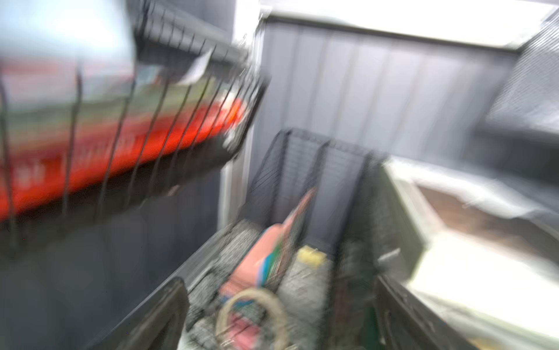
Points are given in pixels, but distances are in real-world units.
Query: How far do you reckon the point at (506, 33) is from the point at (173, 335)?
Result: 0.479 m
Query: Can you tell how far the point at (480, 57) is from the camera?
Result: 0.307 m
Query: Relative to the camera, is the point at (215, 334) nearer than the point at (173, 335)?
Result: no
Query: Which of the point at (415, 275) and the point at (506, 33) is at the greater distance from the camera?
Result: the point at (506, 33)
